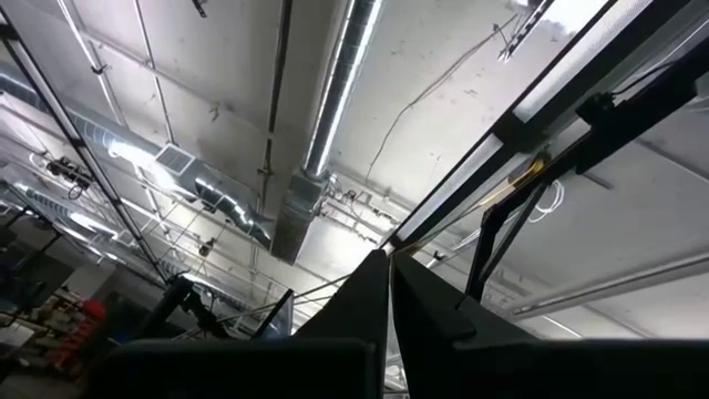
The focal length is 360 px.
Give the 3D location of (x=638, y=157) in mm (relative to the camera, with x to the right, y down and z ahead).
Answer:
(1253, -200, 1582)

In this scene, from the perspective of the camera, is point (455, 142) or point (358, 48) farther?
point (455, 142)

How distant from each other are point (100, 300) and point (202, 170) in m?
2.367

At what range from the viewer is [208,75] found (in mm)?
2070

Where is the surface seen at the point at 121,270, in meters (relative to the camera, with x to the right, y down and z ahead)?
(-2.803, 0.810, 4.216)

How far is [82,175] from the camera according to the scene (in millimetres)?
3718

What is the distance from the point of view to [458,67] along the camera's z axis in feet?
4.902

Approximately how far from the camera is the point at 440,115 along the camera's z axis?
1696 millimetres

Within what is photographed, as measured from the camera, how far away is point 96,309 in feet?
12.581

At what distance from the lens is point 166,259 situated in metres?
4.514

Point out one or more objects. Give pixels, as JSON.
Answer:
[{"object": "ceiling", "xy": [346, 246]}]

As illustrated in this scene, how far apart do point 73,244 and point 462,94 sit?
179.67 inches

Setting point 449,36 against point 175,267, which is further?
point 175,267

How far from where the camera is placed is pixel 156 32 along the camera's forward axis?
1959mm

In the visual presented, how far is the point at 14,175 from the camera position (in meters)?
4.033

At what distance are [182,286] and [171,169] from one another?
6.311 ft

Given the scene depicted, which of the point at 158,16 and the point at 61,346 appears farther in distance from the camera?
the point at 61,346

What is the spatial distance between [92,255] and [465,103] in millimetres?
4505
